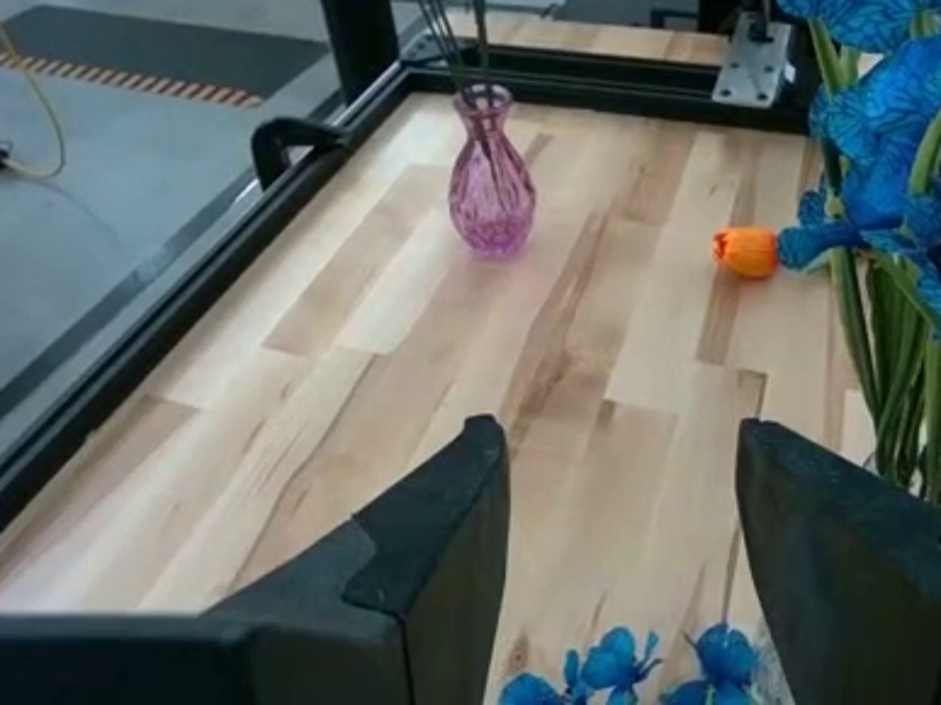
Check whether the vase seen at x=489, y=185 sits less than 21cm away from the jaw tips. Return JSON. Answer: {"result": false}
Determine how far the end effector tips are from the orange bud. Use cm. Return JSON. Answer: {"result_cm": 42}
